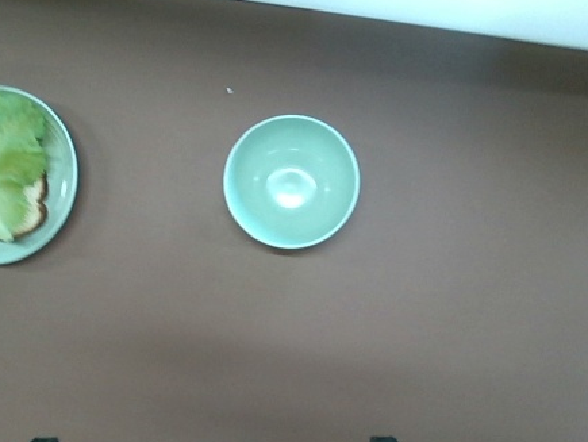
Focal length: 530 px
depth reading for pixel (540, 327): 57.4 cm
pixel (395, 11) distance from lens: 60.3 cm
pixel (312, 373)–pixel (540, 327) distance: 24.7 cm
pixel (399, 438) distance from viewpoint: 56.3 cm
pixel (502, 381) camera range: 56.9 cm
pixel (312, 373) observed depth: 56.7 cm
pixel (407, 10) depth: 60.2 cm
pixel (27, 369) depth: 56.4 cm
